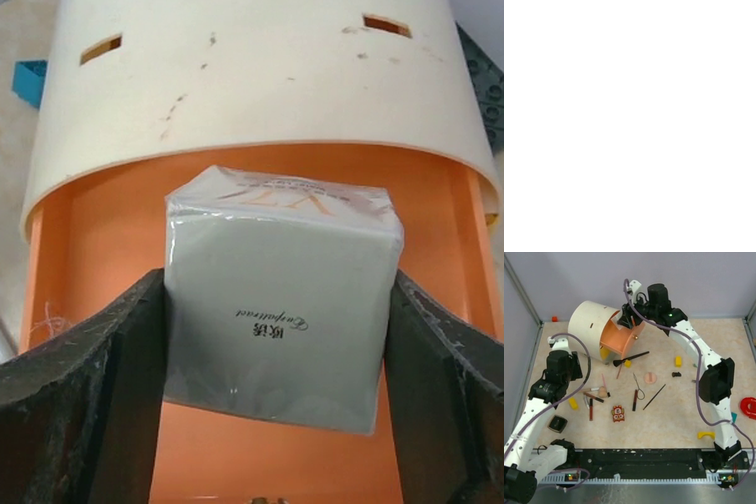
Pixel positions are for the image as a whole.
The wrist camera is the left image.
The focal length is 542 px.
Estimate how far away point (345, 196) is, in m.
0.154
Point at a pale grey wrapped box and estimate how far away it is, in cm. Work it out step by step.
Pixel: (282, 281)
Edges: (164, 283), (388, 314)
Apparent span = √((388 - 164)² + (314 - 283)²) = 226 px
True span ≈ 5.4 cm
Depth = focal length · true span / apparent span = 542 · 5.4 / 226 = 13.0 cm
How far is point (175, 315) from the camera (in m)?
0.130
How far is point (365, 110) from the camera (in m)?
0.191
